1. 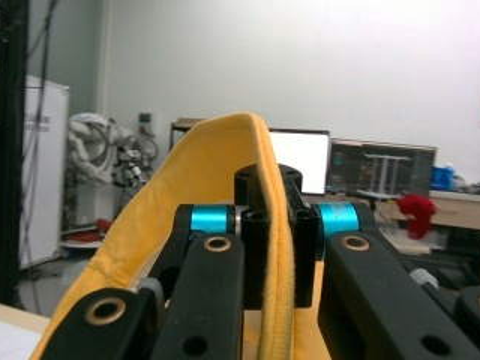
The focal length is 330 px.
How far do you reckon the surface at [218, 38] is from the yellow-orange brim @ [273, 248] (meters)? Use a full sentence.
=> The distance separating the surface at [218, 38] and the yellow-orange brim @ [273, 248] is roughly 3.68 metres.
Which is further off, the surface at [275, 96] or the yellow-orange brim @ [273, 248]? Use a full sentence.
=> When the surface at [275, 96] and the yellow-orange brim @ [273, 248] are compared by camera distance, the farther is the surface at [275, 96].
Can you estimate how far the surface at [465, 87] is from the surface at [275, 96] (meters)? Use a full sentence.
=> A straight line from the surface at [275, 96] to the surface at [465, 87] would be 1.61 metres long.
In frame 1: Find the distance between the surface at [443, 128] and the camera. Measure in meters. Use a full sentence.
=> The surface at [443, 128] lies at roughly 2.79 metres from the camera.
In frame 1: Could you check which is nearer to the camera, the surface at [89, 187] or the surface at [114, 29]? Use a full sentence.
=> Between the surface at [89, 187] and the surface at [114, 29], the one more in the foreground is the surface at [89, 187].
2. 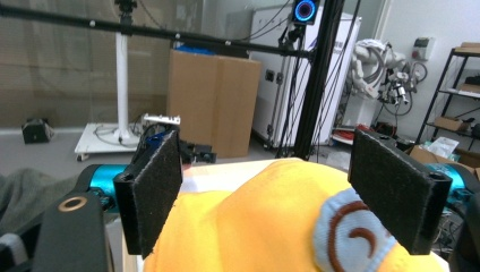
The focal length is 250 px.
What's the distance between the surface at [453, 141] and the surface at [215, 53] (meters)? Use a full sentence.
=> The estimated distance from the surface at [215, 53] to the surface at [453, 141] is 2.37 metres.
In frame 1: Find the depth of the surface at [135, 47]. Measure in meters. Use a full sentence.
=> The range from the camera to the surface at [135, 47] is 3.78 metres.
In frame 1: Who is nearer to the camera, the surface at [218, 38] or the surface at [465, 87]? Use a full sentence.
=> Comparing the surface at [218, 38] with the surface at [465, 87], the nearer to the camera is the surface at [465, 87].
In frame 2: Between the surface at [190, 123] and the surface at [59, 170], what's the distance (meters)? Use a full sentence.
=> The Euclidean distance from the surface at [190, 123] to the surface at [59, 170] measures 0.97 metres.
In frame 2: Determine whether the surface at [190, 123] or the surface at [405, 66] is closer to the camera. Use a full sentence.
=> Measured from the camera, the closer of the surface at [190, 123] and the surface at [405, 66] is the surface at [190, 123].
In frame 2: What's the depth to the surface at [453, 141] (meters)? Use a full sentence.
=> Measured from the camera, the surface at [453, 141] is 2.31 metres away.
